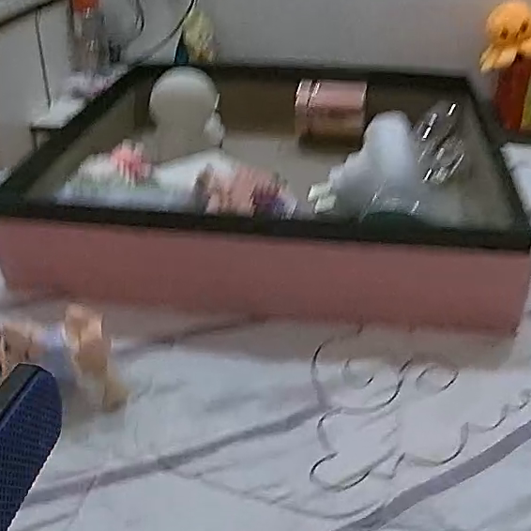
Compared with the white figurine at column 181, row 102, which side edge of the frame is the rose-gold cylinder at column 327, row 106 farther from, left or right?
left
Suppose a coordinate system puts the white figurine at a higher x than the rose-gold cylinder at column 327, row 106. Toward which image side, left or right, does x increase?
left
